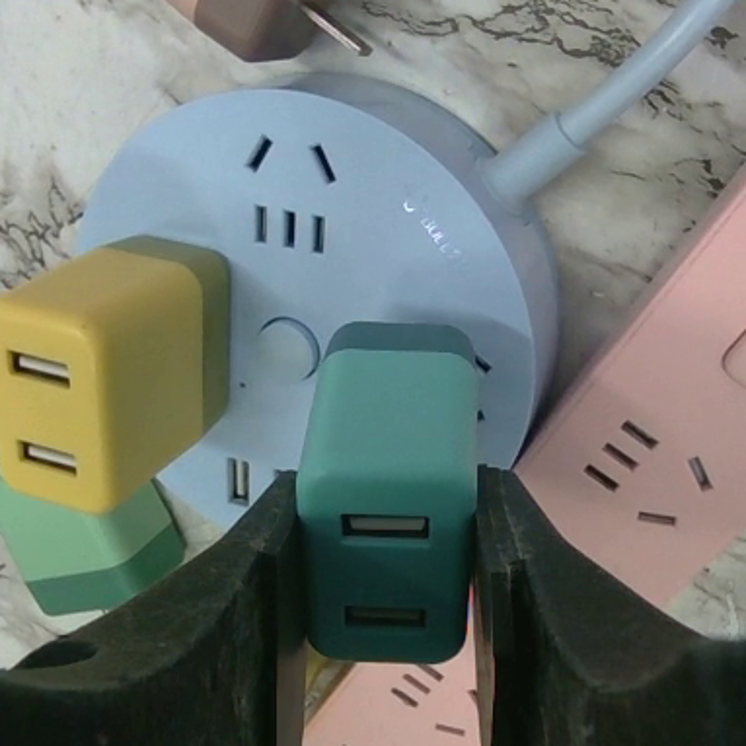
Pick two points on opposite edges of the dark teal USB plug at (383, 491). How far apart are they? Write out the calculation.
Actual size: about 2.6 cm
Edges: (296, 490), (475, 494)
Size in the image = sqrt((475 - 296)^2 + (494 - 490)^2) = 179 px
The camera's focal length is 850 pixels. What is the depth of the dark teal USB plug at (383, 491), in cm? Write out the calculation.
Depth = focal length * actual size / size in the image = 850 * 2.6 / 179 = 12.3 cm
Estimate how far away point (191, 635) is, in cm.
7.7
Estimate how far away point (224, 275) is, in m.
0.18
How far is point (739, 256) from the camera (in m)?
0.15
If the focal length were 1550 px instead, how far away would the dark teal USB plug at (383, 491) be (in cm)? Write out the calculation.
Depth = focal length * actual size / size in the image = 1550 * 2.6 / 179 = 22.5 cm
